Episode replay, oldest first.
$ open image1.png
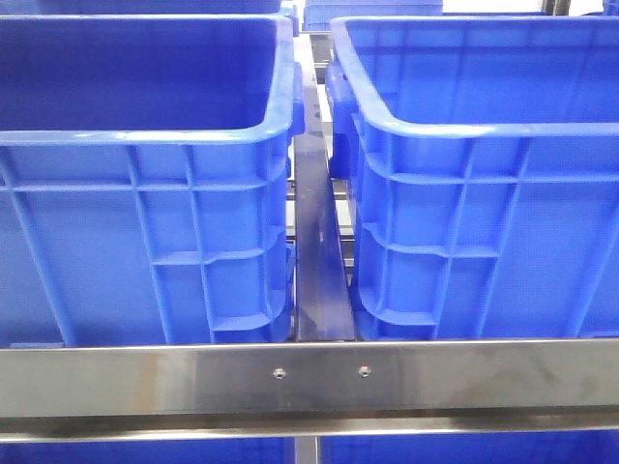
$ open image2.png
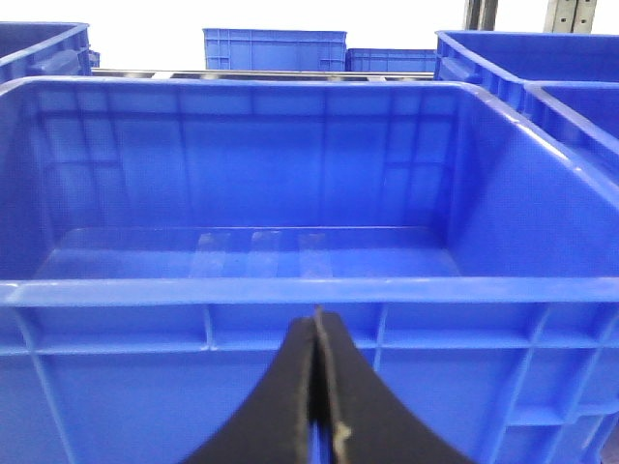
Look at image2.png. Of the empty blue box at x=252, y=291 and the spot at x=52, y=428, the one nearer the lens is the empty blue box at x=252, y=291.
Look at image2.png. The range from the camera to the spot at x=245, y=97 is 17 inches.
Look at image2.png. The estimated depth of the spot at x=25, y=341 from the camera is 7 inches.
